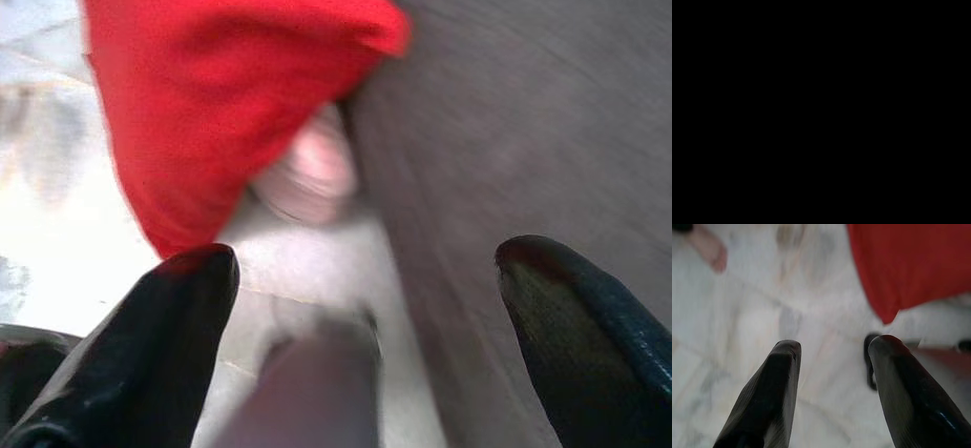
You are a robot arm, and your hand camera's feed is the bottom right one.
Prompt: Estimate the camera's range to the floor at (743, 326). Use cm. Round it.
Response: The range from the camera to the floor at (743, 326) is 68 cm.

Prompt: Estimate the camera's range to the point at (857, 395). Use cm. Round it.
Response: The range from the camera to the point at (857, 395) is 65 cm.

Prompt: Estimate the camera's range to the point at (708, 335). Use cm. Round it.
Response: The range from the camera to the point at (708, 335) is 70 cm.

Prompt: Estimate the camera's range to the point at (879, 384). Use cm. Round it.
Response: The range from the camera to the point at (879, 384) is 9 cm.

